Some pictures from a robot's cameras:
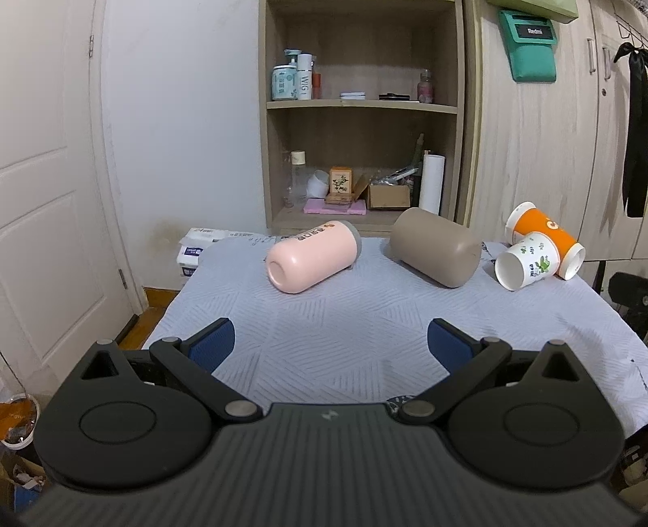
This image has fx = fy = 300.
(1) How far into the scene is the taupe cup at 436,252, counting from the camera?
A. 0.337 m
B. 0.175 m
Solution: A.
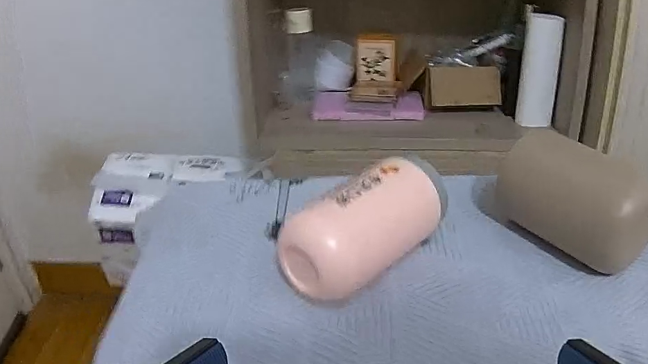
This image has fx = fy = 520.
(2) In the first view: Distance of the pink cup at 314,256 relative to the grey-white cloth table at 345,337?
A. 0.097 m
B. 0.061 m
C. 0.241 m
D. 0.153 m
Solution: A.
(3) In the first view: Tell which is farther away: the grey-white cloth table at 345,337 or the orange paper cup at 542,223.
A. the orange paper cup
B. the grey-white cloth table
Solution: A.
